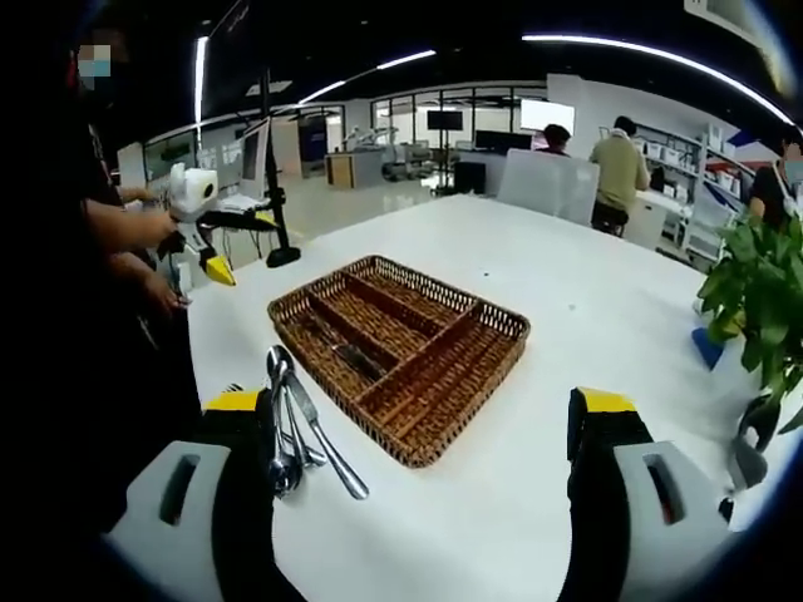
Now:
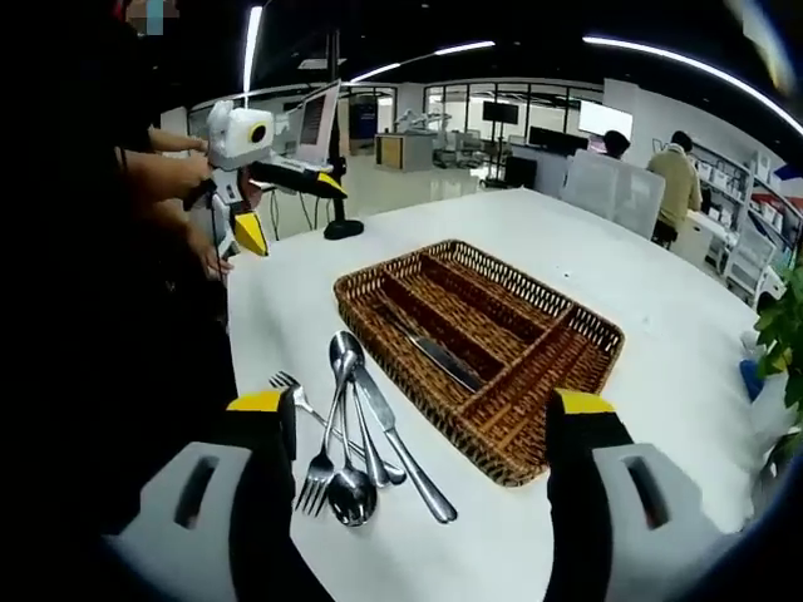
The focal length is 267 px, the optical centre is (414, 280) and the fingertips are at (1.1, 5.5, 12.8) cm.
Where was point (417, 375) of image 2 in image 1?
[332, 376]
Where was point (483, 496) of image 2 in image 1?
[392, 476]
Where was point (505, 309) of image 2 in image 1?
[411, 312]
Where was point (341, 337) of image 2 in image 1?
[274, 350]
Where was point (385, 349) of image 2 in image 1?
[308, 357]
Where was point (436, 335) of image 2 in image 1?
[351, 342]
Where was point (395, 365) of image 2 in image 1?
[315, 370]
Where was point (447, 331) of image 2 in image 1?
[357, 337]
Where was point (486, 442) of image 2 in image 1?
[384, 428]
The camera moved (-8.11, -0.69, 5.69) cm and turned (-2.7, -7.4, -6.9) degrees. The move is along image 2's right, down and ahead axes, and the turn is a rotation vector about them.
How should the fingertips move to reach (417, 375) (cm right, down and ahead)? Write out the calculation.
Match in image 1: (332, 376)
Lens distortion: too large to triangulate
Estimated depth ≈ 24.5 cm
Right of the camera ≈ 0.3 cm
Down from the camera ≈ 9.2 cm
From the fingertips = (right, down, depth) - fingertips = (0.3, 9.2, 24.5) - (1.1, 5.5, 12.8) = (-0.8, 3.7, 11.7) cm
If I closed now, would that point be between the fingertips? no
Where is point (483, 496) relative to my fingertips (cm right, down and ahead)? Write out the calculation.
Match in image 1: (392, 476)
Lens distortion: too large to triangulate
Estimated depth ≈ 17.7 cm
Right of the camera ≈ 6.3 cm
Down from the camera ≈ 19.7 cm
From the fingertips = (right, down, depth) - fingertips = (6.3, 19.7, 17.7) - (1.1, 5.5, 12.8) = (5.2, 14.2, 4.9) cm
If I closed now, would that point be between the fingertips? no
